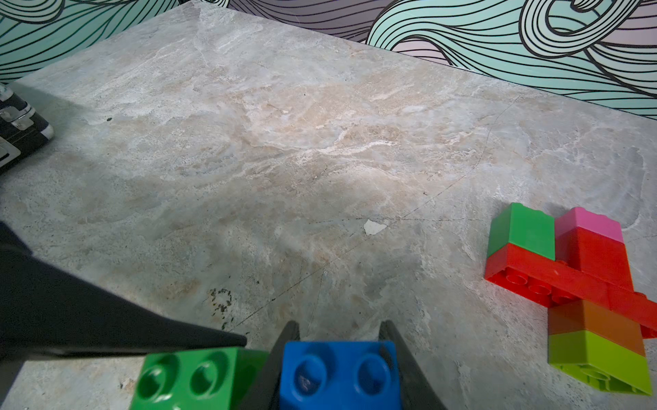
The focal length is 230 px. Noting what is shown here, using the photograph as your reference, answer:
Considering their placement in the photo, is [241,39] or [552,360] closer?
[552,360]

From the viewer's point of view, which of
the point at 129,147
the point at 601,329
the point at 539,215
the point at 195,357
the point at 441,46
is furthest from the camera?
the point at 441,46

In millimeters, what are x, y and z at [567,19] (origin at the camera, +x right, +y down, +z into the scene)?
(306, -227, 303)

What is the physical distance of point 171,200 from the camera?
0.718 feet

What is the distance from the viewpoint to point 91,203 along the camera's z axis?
21.4cm

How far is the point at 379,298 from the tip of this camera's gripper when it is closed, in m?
0.093

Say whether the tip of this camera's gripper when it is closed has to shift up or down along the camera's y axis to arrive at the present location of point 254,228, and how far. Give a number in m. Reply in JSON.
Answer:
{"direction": "up", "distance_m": 0.029}

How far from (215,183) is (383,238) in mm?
172

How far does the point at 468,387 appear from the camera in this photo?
0.152m

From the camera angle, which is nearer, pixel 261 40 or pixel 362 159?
pixel 362 159

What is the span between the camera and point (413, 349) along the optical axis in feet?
0.532

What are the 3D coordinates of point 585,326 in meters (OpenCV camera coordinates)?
(0.159, 0.073, 0.146)

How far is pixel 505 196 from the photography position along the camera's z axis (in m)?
0.235

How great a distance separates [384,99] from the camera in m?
0.315

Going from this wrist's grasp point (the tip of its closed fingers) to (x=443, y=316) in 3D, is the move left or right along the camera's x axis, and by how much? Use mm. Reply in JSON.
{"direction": "right", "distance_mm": 81}

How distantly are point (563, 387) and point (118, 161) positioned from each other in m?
0.420

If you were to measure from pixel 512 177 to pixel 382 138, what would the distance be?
144 mm

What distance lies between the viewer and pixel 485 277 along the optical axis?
18.9 centimetres

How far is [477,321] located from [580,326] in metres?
0.058

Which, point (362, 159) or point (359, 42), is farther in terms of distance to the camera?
point (359, 42)

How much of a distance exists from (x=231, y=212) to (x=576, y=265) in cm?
27.9

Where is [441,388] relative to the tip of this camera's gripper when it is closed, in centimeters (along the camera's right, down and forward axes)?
(7.0, 6.3, 5.6)

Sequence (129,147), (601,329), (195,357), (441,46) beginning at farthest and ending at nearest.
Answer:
(441,46), (129,147), (601,329), (195,357)

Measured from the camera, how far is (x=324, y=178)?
0.785 feet

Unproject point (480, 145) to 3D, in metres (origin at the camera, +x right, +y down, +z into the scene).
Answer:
(0.173, -0.064, 0.274)

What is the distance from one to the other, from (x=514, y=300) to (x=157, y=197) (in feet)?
1.060

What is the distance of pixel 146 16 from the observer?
1.516ft
